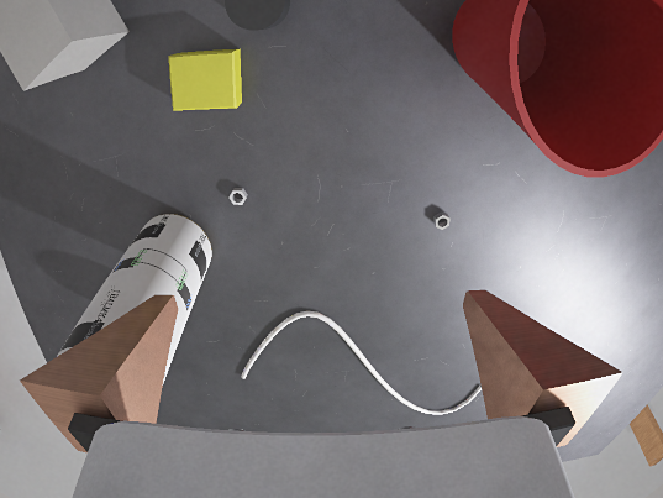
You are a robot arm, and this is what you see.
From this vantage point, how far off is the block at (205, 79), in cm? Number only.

18.5

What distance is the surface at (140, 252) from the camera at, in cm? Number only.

20.4

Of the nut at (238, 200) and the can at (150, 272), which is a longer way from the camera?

nut

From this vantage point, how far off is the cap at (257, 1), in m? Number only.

0.155

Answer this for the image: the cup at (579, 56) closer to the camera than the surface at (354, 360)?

Yes.

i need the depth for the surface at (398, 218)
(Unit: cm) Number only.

25.3

